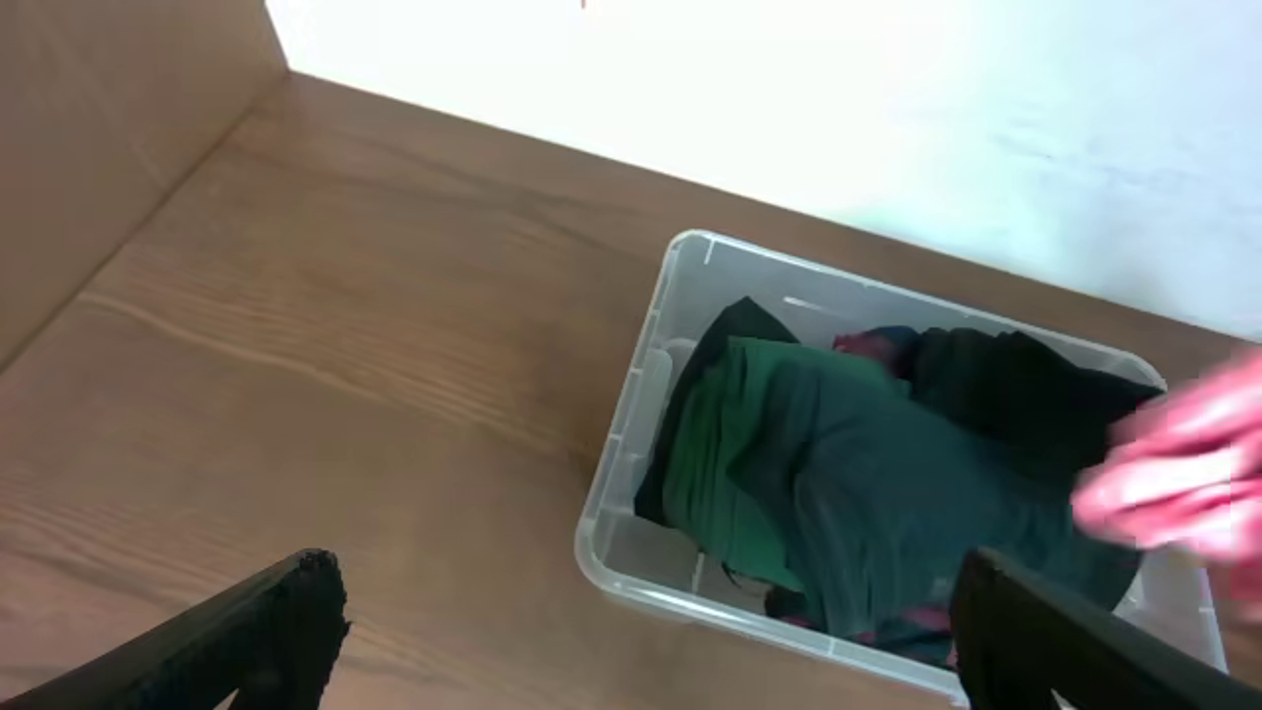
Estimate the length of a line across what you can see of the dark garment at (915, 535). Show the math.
Physical size ≈ 14.3 cm
Edges: (868, 629), (968, 432)
Size in the image = √((968 − 868)² + (629 − 432)²) = 221 px
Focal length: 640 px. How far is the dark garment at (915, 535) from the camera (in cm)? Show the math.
Depth = focal length × physical size ÷ size in the image = 640 × 14.3 ÷ 221 = 41.4 cm
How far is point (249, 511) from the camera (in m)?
0.48
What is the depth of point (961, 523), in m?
0.39
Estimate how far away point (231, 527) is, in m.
0.48
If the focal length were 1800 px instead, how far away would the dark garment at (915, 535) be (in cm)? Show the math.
Depth = focal length × physical size ÷ size in the image = 1800 × 14.3 ÷ 221 = 116.5 cm
